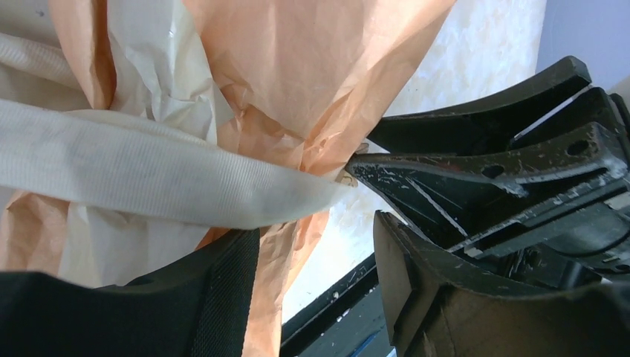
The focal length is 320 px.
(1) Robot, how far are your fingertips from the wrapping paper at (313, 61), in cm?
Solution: 7.2
